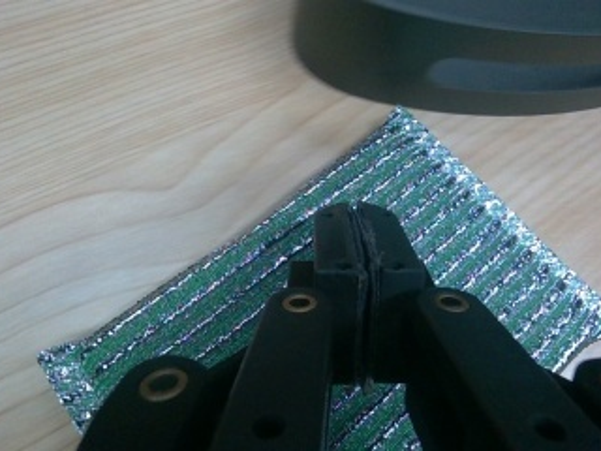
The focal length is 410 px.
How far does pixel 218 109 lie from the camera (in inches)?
5.67

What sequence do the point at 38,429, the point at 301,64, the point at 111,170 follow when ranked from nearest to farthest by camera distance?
the point at 38,429, the point at 111,170, the point at 301,64

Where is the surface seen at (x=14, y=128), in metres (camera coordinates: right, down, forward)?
(-0.094, -0.032, 0.135)

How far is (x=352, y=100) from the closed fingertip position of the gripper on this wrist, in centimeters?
6.5

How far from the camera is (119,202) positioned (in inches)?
5.08

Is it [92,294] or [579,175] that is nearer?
[92,294]

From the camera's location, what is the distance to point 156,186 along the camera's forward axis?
13.2 cm

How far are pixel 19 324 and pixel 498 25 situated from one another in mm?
159

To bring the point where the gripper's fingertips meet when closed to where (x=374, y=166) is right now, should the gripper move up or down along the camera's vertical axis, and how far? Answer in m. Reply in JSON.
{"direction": "up", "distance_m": 0.027}

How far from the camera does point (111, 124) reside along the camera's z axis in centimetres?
13.9

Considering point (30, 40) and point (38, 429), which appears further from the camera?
point (30, 40)

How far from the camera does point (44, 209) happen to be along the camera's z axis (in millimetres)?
126

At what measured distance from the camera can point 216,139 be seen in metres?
0.14

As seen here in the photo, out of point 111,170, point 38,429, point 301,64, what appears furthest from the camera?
point 301,64

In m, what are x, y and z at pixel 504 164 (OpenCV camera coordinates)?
(0.074, -0.022, 0.146)

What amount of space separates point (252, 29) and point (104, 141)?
0.07 m

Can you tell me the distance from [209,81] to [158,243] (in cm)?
6.3

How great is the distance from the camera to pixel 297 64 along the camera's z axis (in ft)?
0.51

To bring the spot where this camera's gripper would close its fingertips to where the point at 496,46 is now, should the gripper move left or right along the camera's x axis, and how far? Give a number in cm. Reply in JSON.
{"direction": "right", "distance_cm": 4.6}

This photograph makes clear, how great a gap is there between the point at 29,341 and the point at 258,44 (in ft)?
0.41

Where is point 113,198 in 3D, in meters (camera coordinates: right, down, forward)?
(-0.058, -0.009, 0.129)

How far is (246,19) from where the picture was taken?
16.0 centimetres

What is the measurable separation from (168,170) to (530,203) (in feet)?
0.41

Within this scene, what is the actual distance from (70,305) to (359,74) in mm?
116

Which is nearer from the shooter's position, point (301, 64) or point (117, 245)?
point (117, 245)

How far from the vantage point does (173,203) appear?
0.13 metres

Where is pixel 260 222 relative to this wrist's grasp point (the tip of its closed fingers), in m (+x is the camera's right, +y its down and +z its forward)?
(-0.025, -0.008, 0.010)
